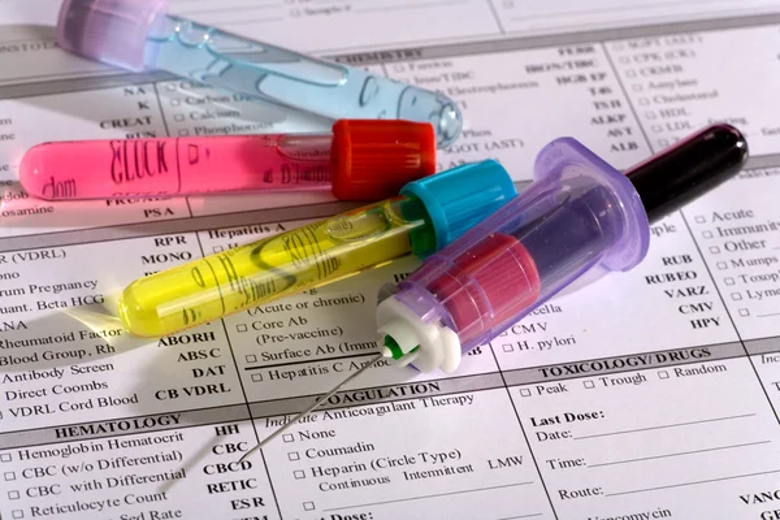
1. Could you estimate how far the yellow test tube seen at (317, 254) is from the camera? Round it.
30 cm
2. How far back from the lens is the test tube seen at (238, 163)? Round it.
31 cm
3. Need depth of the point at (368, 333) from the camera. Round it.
30 cm
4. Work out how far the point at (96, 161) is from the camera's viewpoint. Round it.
31 cm
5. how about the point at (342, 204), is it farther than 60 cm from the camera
no
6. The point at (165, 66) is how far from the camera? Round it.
33 cm
